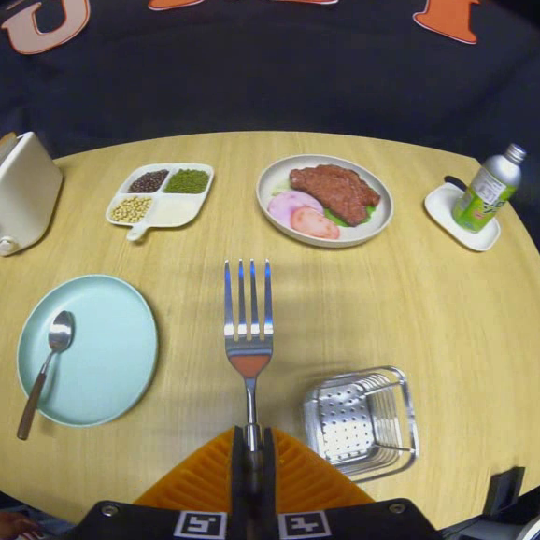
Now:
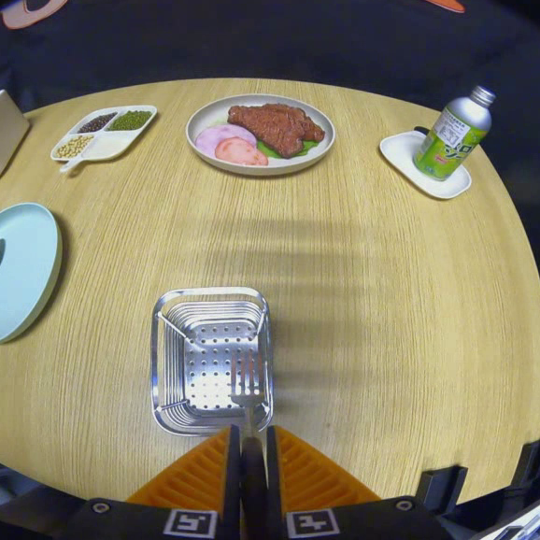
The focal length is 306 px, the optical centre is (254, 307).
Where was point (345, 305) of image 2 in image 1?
[423, 358]
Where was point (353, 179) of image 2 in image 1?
[410, 242]
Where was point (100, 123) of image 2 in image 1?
[153, 182]
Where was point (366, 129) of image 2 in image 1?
[407, 184]
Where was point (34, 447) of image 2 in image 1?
hidden
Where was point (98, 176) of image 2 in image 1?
[169, 245]
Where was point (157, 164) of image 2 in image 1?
[232, 235]
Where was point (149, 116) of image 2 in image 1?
[207, 177]
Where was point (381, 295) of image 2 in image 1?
[450, 346]
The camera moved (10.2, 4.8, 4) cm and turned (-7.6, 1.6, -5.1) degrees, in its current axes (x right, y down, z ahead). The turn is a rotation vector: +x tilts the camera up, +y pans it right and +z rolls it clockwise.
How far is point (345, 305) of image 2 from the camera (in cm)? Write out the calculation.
Match in image 1: (423, 358)
Lens distortion: too large to triangulate
Estimated depth ≈ 30.4 cm
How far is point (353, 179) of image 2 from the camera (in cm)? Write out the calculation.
Match in image 1: (410, 242)
Lens distortion: too large to triangulate
Estimated depth ≈ 35.2 cm
